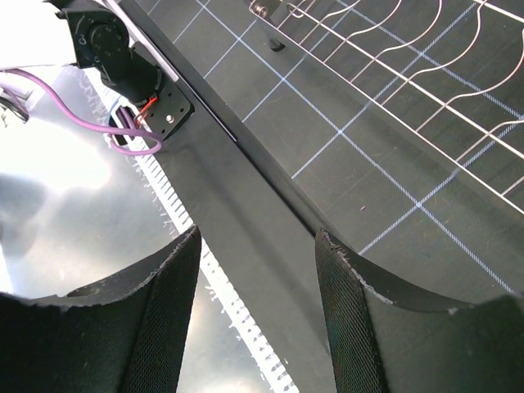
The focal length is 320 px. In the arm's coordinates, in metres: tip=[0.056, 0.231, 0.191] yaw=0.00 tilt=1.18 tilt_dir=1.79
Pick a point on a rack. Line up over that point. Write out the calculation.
Rack: at (306, 20)
Going straight down, the gripper lands at: (350, 258)
Gap right in the picture ≈ -0.035 m
Gap up in the picture ≈ 0.287 m
Picture right, in the arm's axes = (cos(yaw), sin(yaw)) = (cos(0.00), sin(0.00)) = (1.000, 0.000)
Picture up, in the arm's axes = (-sin(yaw), cos(yaw)) = (0.000, 1.000)
Move = gap right · picture right + gap up · picture up = -0.035 · (1.000, 0.000) + 0.287 · (0.000, 1.000) = (-0.035, 0.287) m
New position = tip + move = (0.056, 0.231) + (-0.035, 0.287) = (0.021, 0.518) m
Length of the move = √((-0.035)² + 0.287²) = 0.289 m
Lined up already (within 0.02 m)? 0.289 ≥ 0.02, so no
